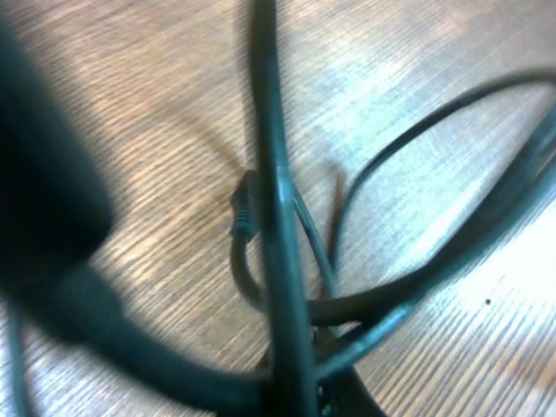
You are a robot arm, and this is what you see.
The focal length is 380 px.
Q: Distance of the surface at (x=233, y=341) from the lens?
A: 17.8 centimetres.
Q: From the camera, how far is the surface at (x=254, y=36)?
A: 19.6 centimetres or so.
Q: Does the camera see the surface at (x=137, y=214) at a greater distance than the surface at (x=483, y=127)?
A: No
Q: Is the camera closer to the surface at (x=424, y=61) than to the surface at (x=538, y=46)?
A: Yes
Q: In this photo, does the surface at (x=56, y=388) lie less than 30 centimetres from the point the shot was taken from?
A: Yes
